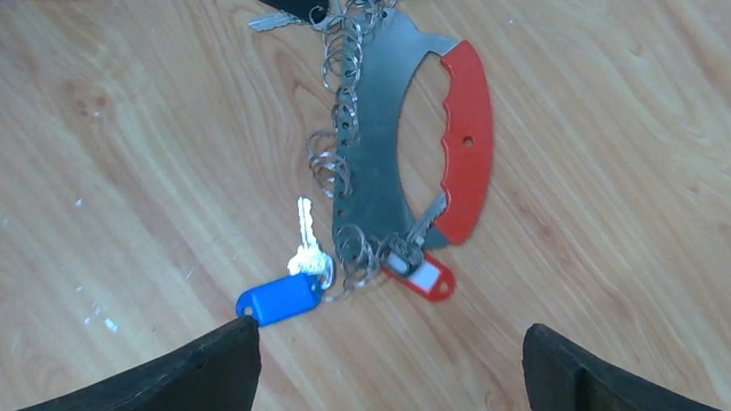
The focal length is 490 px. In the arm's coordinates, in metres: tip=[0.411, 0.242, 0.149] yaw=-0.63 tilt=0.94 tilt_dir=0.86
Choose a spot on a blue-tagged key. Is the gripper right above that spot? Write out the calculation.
Blue-tagged key: at (285, 297)
Going straight down, the gripper lands at: (379, 316)
Gap right in the picture ≈ -0.052 m
Gap up in the picture ≈ 0.012 m
Picture right, in the arm's axes = (cos(yaw), sin(yaw)) = (cos(-0.63), sin(-0.63)) = (0.808, -0.589)
Picture up, in the arm's axes = (-sin(yaw), cos(yaw)) = (0.589, 0.808)
Move = gap right · picture right + gap up · picture up = -0.052 · (0.808, -0.589) + 0.012 · (0.589, 0.808) = (-0.035, 0.040) m
New position = tip + move = (0.411, 0.242) + (-0.035, 0.040) = (0.376, 0.282) m
Distance to move = √((-0.035)² + 0.040²) = 0.053 m
Lined up (within 0.02 m)? 0.053 ≥ 0.02, so no
